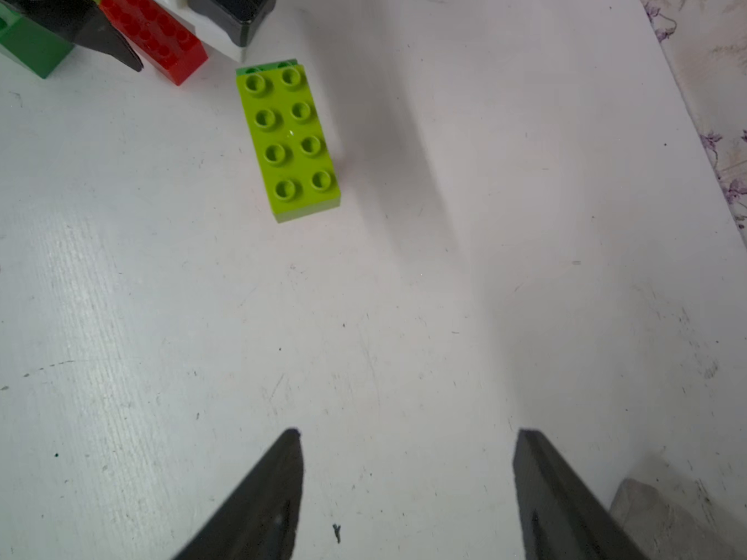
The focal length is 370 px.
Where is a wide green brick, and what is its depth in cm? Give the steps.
Position in the image: (295, 161)
Edges: (268, 64), (309, 213)
Span in the image = sqrt((309 - 268)^2 + (213 - 64)^2) = 155 px
Physical span ≈ 7.0 cm
Depth = focal length * physical span / span in the image = 370 * 7.0 / 155 = 16.7 cm
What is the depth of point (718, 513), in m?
0.32
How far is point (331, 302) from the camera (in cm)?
27.6
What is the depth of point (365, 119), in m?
0.31
